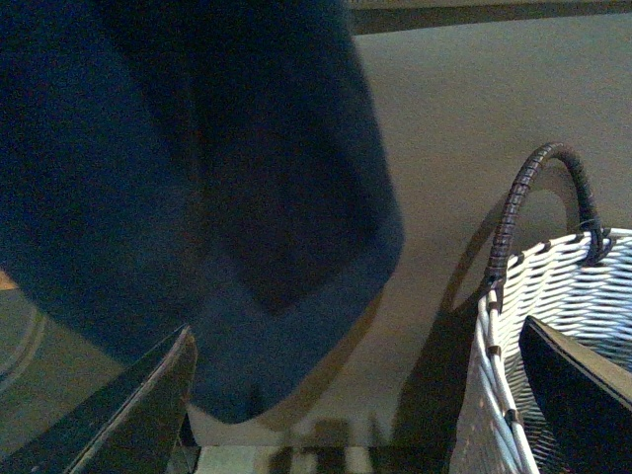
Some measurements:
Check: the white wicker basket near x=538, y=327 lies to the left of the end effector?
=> Nope.
